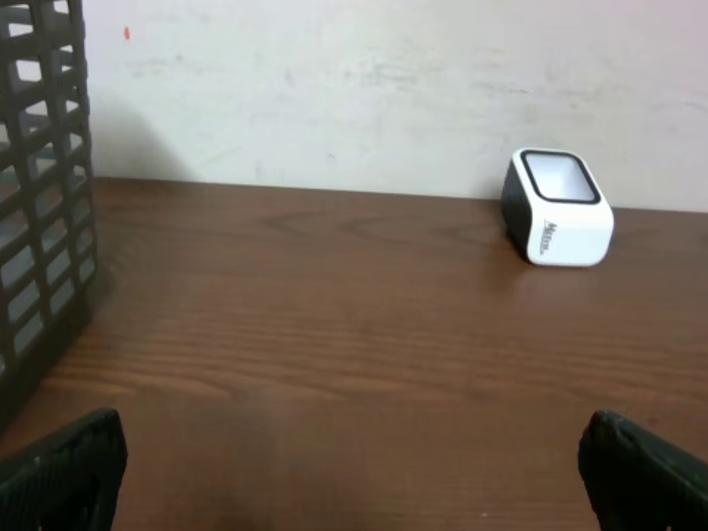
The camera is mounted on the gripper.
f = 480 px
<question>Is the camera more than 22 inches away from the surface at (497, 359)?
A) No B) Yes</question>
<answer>A</answer>
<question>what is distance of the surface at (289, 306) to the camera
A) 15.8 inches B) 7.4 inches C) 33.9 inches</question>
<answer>A</answer>
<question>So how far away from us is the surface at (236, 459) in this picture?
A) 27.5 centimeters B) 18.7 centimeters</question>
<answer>A</answer>
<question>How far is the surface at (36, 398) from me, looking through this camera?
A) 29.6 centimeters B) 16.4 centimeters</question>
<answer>A</answer>
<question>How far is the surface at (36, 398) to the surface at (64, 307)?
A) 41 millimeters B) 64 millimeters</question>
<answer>B</answer>
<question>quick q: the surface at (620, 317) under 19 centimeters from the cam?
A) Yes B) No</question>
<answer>B</answer>
